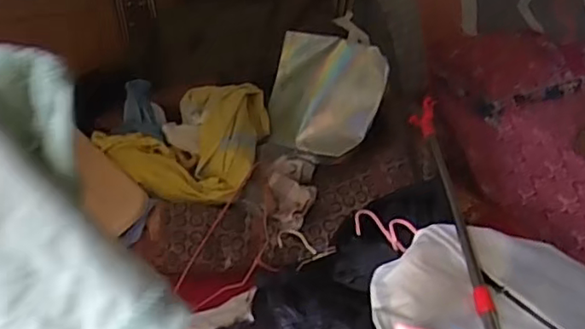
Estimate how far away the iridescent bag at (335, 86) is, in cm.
159.1
